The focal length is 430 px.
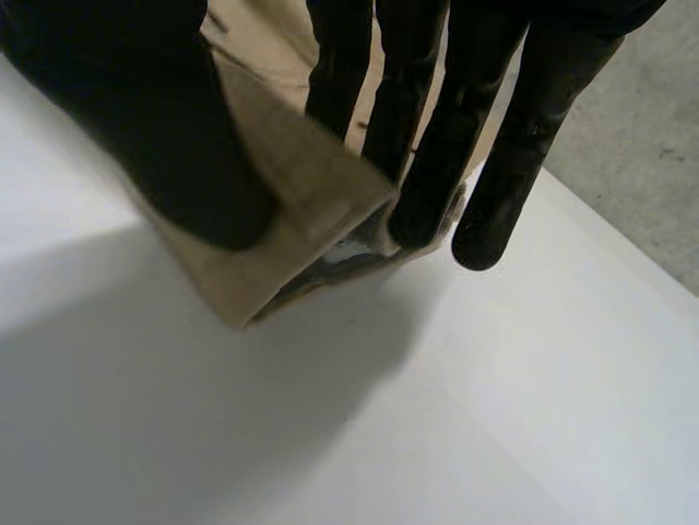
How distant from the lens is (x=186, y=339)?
0.25 m

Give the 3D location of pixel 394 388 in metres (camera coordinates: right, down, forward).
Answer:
(0.034, 0.090, 0.299)

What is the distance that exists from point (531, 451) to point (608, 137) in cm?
43.9

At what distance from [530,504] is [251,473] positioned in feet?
0.65

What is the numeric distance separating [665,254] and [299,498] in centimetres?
58.1

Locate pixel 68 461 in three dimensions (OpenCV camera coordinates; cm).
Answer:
(-12.8, 9.3, 19.6)

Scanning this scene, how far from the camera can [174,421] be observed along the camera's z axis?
225 millimetres

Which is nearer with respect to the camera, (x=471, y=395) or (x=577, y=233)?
(x=471, y=395)

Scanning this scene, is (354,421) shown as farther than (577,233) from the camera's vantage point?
No

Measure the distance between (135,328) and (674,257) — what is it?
2.120 ft

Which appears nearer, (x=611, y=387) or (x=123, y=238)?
(x=123, y=238)

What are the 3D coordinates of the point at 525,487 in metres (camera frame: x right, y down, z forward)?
(0.128, 0.162, 0.302)

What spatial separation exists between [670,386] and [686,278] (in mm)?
203

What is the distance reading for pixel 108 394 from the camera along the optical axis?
21.6 cm

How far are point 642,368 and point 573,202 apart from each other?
0.24 meters

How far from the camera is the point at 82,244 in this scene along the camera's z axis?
0.24m

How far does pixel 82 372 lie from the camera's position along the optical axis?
0.21 meters

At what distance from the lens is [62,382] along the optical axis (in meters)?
0.21

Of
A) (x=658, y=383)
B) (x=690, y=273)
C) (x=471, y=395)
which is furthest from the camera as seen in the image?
(x=690, y=273)

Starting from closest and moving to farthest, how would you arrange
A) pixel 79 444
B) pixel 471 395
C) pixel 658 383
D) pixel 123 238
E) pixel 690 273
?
1. pixel 79 444
2. pixel 123 238
3. pixel 471 395
4. pixel 658 383
5. pixel 690 273

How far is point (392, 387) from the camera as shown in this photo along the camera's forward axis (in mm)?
299

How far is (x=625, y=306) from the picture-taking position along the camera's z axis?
49.2cm

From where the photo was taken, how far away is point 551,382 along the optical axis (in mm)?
374
